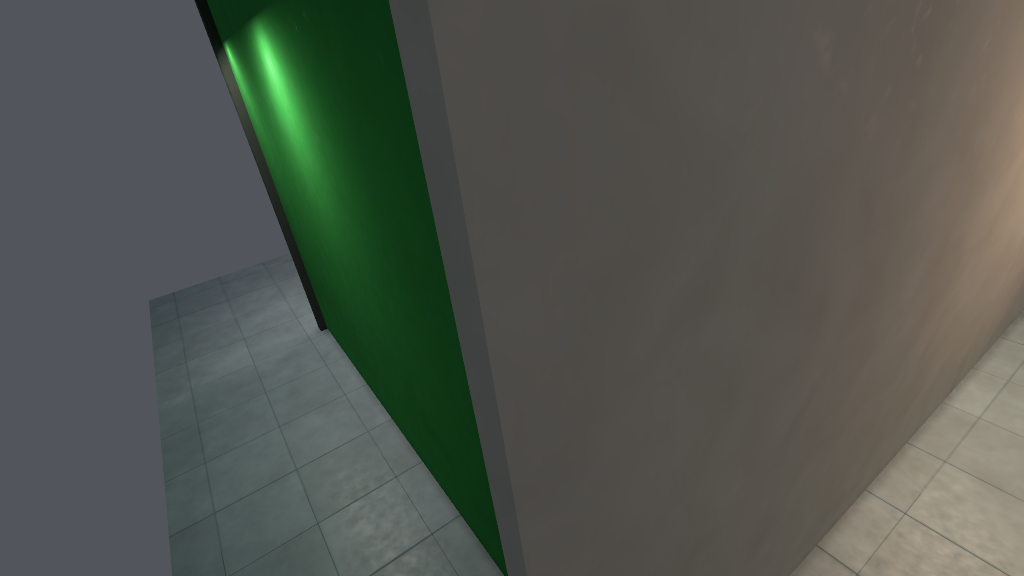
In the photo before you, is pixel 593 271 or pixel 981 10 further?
pixel 981 10

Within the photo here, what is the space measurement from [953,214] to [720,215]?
3.880ft

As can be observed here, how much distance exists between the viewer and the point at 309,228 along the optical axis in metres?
2.731

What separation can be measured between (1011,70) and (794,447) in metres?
1.097

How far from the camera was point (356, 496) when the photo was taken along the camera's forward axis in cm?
242.9

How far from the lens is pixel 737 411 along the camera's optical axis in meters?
1.012

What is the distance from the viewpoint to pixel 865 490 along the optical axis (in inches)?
84.79

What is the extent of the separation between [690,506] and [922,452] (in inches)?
77.77

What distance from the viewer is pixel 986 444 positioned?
228.1 centimetres

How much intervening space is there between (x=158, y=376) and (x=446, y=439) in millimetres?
2729

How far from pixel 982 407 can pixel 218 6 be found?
429.8 cm

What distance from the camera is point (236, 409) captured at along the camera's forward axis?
309.5 cm

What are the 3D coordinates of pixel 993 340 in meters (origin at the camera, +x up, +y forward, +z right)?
(-0.294, 2.774, 2.701)

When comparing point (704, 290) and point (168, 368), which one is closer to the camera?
point (704, 290)

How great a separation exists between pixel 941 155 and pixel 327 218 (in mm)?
2127

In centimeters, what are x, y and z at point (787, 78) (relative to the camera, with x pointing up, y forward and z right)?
(29.1, 68.8, 38.3)

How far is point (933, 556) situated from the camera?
189.1cm

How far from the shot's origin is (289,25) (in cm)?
157.6

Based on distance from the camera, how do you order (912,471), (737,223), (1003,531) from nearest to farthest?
(737,223), (1003,531), (912,471)

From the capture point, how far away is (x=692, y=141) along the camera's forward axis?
0.618 m

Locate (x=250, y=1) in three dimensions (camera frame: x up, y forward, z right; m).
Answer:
(1.090, 1.881, -0.995)

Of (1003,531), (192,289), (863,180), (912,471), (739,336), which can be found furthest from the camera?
(192,289)

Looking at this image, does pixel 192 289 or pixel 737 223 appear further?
pixel 192 289
